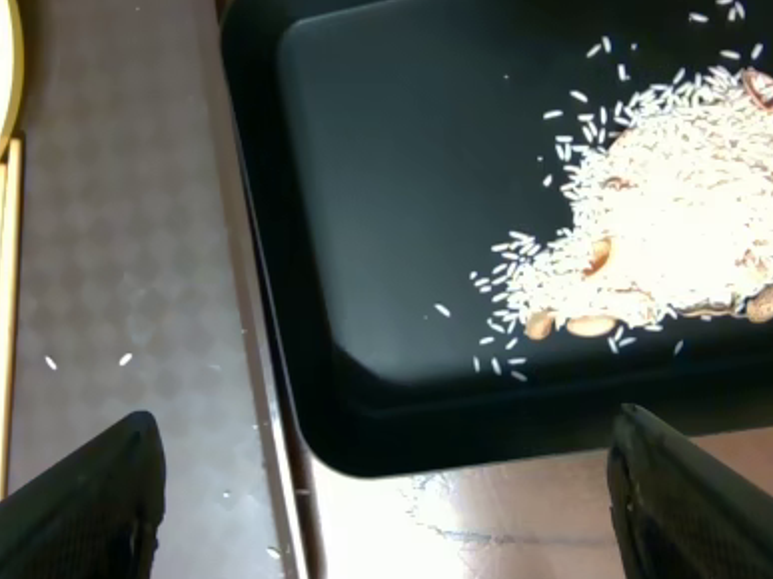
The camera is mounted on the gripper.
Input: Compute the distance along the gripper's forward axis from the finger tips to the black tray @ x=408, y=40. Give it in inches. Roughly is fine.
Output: 8 inches
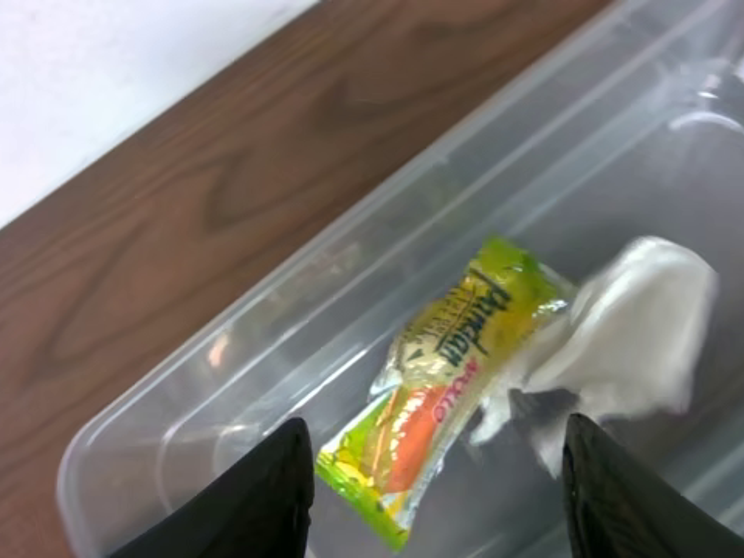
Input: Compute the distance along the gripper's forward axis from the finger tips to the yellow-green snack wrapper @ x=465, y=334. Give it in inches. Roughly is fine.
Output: 4 inches
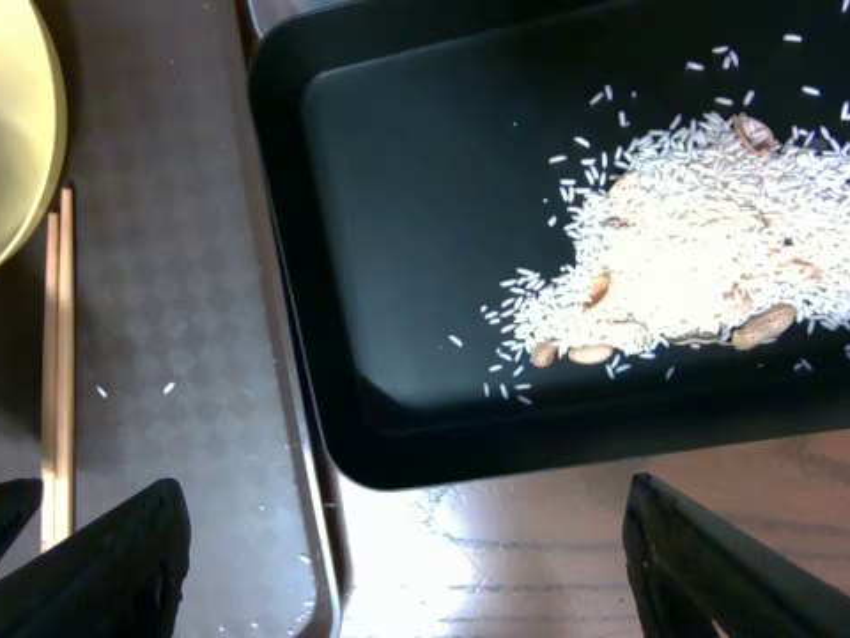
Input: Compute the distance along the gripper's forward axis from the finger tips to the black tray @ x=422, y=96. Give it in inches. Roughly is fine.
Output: 7 inches
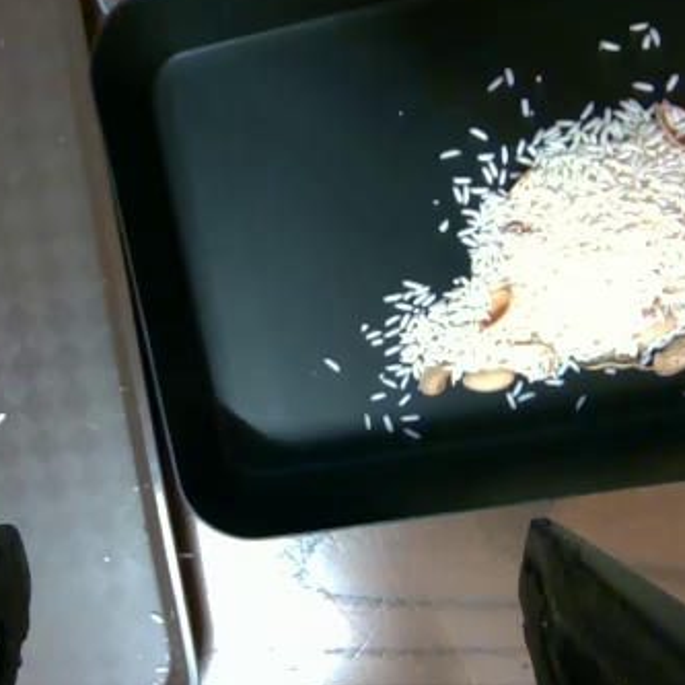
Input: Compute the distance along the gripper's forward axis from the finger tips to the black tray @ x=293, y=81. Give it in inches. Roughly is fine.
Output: 7 inches
